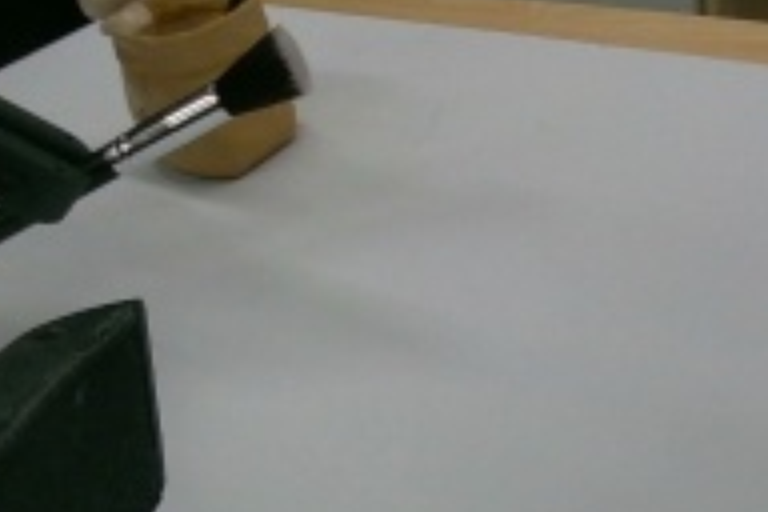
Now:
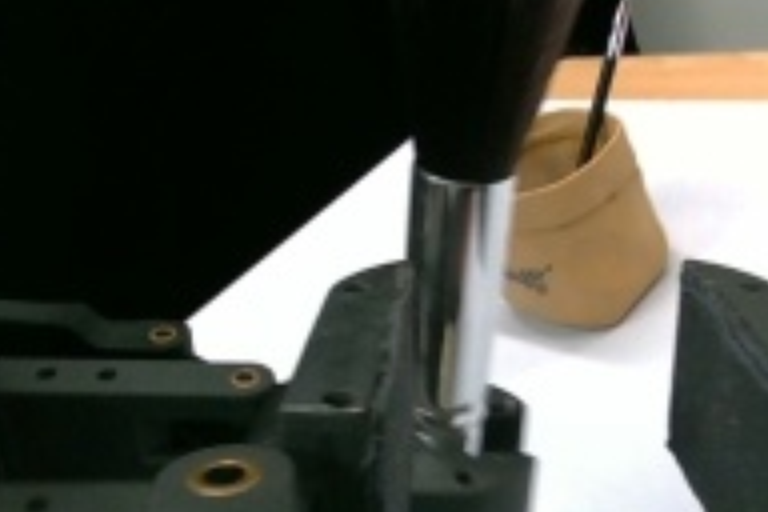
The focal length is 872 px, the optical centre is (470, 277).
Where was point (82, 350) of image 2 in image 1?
moved
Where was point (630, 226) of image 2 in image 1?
hidden
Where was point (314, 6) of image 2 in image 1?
out of view
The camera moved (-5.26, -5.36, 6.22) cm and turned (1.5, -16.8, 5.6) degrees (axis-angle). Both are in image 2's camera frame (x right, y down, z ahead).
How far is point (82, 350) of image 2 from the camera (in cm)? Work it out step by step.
Same point in image 1: it moved, so can't triangulate
Estimated depth ≈ 15.6 cm
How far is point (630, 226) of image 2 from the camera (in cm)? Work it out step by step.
Same point in image 1: hidden, so can't triangulate
Estimated depth ≈ 36.9 cm
